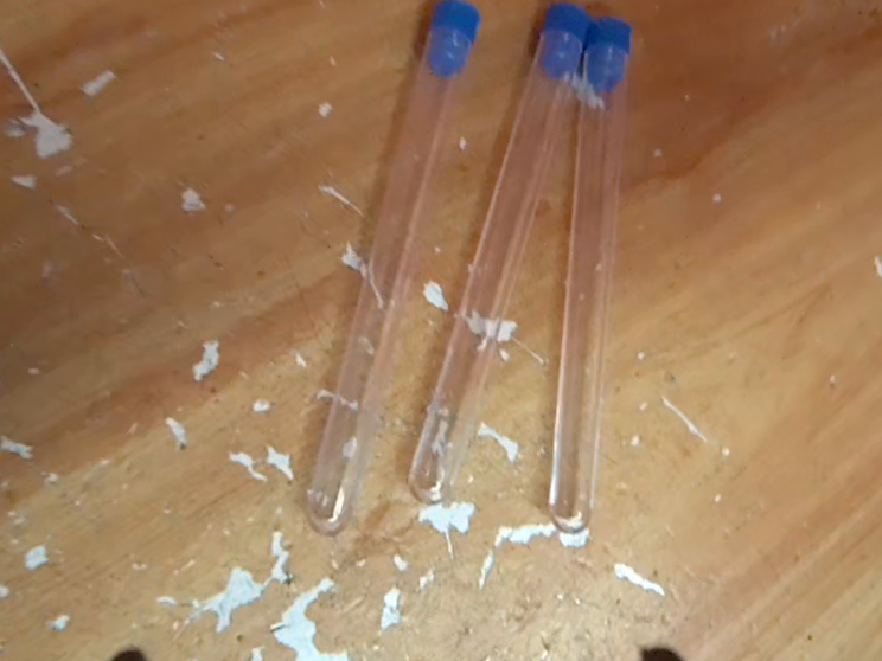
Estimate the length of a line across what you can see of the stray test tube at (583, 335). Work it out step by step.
True span ≈ 15.9 cm
Edges: (569, 531), (608, 19)
Apparent span = √((608 - 569)² + (531 - 19)²) = 513 px
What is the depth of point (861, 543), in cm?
27.9
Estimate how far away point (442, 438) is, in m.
0.243
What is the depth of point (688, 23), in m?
0.301
